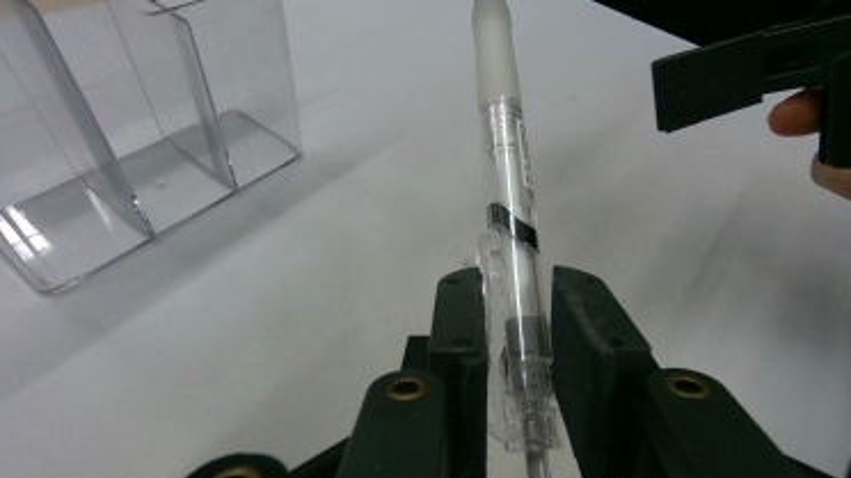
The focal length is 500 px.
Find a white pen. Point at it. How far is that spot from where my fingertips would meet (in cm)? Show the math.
Where the fingertips would meet: at (520, 303), depth: about 11.2 cm
White pen: at (511, 245), depth: about 9.2 cm
Forward = object depth - fingertip depth = 9.2 - 11.2 = -2.0 cm
Right of the fingertips: about -0.4 cm
Down from the fingertips: about -1.2 cm
Distance = sqrt(forward^2 + right^2 + down^2) = sqrt((-2.0)^2 + (-0.4)^2 + (-1.2)^2) = 2.4 cm
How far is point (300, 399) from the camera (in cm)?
17.5
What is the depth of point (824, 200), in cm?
29.5
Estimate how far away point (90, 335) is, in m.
0.180
